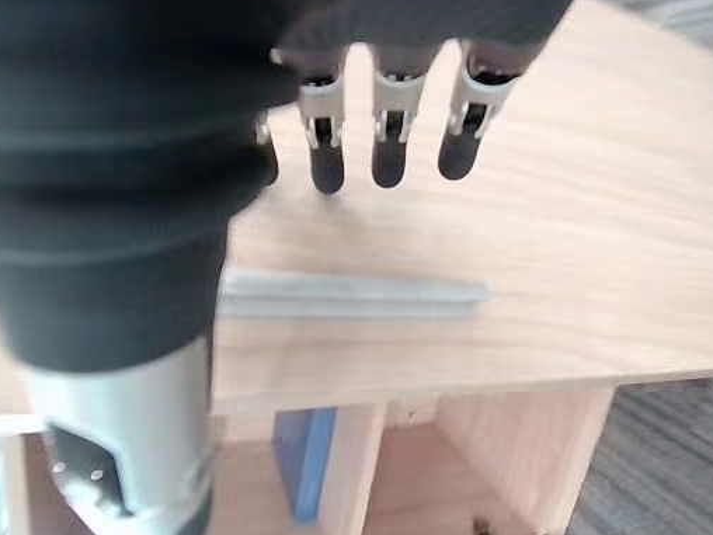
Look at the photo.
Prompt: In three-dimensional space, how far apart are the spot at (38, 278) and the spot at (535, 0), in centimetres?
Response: Around 8.4 cm, point to point.

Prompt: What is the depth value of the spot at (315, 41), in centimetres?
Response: It's 8.0 cm away.

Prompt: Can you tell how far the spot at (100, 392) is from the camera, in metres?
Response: I'd estimate 0.061 m.

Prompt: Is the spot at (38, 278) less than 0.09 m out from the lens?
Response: Yes.

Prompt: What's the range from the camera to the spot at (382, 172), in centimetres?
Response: The spot at (382, 172) sits about 17.8 cm away.

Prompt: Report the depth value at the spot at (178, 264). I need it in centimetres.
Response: About 6.0 cm.

